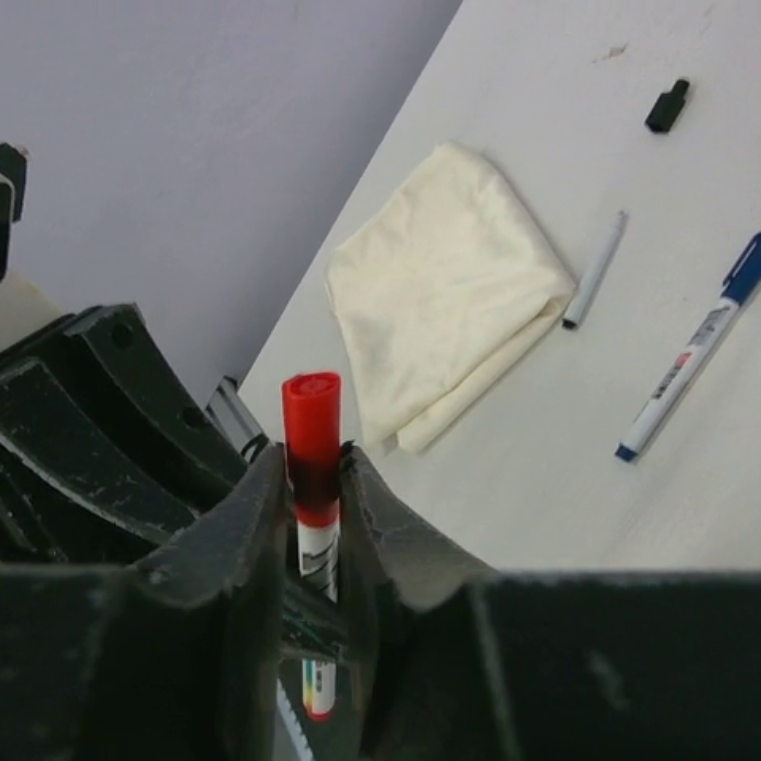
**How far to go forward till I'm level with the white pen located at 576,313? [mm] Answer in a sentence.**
The white pen located at 576,313 lies ahead of the gripper tips, along the gripper axis, by 200 mm.

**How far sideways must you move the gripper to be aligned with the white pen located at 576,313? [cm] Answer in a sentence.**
Measured left/right from the fingertips, the white pen located at 576,313 sits 16.6 cm to the right.

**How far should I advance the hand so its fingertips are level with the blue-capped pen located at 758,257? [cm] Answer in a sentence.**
The remaining forward travel before the fingers are even with the blue-capped pen located at 758,257 is 16.5 cm.

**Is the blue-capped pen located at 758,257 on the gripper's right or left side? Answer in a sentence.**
Relative to the end effector, the blue-capped pen located at 758,257 falls on the right.

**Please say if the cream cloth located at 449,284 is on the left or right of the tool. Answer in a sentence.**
The lateral correction needed for the cream cloth located at 449,284 is to the right.

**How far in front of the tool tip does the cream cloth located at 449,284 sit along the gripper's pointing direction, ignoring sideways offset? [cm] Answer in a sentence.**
Ignoring sideways offset, the cream cloth located at 449,284 is ahead of the fingertips along the tool axis by 28.9 cm.

